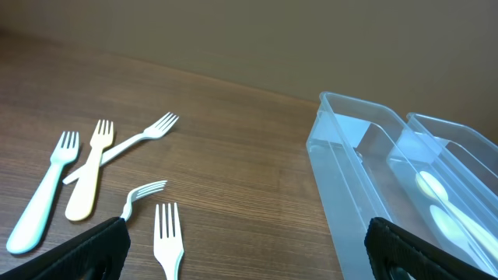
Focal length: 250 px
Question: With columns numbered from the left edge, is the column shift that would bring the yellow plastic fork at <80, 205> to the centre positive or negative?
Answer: positive

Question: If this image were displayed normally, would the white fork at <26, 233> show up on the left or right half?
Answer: left

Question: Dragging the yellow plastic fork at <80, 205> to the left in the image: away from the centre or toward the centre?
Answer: away from the centre

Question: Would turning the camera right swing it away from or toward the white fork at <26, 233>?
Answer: away from

